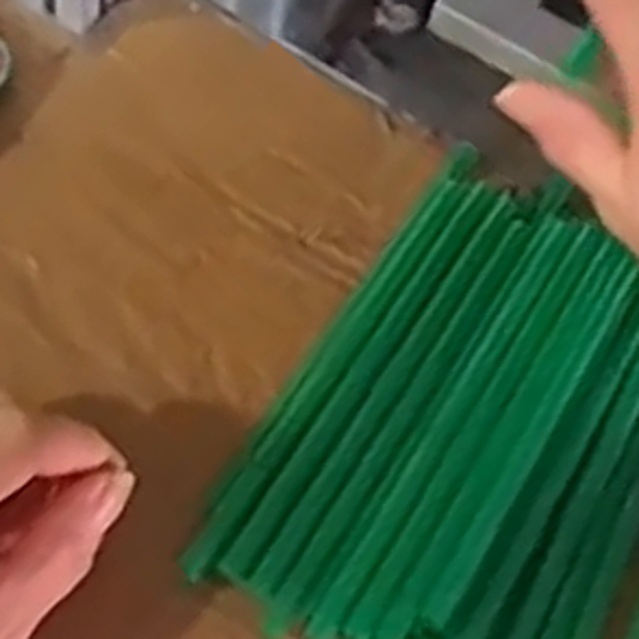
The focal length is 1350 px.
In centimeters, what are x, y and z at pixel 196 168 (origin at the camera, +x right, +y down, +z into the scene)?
(-4.4, -5.4, 48.0)

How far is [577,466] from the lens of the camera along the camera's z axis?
1.455 ft

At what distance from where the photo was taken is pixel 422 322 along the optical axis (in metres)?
0.458

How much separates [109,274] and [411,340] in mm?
104

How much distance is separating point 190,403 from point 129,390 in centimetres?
2.0

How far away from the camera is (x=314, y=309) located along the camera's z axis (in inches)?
18.32

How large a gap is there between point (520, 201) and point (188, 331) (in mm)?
127

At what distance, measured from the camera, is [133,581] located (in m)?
0.422

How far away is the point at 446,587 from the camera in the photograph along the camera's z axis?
1.353ft

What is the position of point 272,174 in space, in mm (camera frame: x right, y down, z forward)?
(-17, -52, 486)

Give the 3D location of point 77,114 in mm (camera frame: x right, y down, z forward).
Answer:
(-88, -74, 482)

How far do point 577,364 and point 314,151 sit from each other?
0.122 m

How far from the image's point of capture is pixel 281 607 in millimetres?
411

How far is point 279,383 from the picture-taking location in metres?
0.450

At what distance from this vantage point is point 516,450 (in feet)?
1.423

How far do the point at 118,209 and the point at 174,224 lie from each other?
2.0cm

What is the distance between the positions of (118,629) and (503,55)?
22.6 cm

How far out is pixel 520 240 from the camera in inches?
18.61
